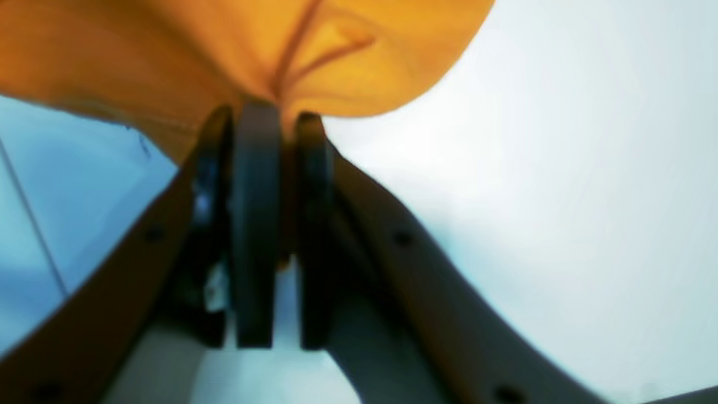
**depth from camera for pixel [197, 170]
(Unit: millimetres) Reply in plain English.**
Measured from the camera, pixel [197, 170] is 92 millimetres away.

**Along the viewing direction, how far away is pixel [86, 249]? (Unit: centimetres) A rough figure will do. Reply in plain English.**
Seen from the camera, pixel [86, 249] lies at a depth of 14 centimetres.

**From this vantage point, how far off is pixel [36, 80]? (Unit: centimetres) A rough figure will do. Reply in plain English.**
The distance from the camera to pixel [36, 80] is 12 centimetres.

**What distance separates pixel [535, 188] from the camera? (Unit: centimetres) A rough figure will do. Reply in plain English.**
Looking through the camera, pixel [535, 188] is about 15 centimetres away.

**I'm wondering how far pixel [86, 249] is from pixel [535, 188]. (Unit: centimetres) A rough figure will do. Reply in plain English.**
The direct distance between pixel [535, 188] and pixel [86, 249] works out to 12 centimetres.

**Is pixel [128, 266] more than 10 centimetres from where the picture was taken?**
No

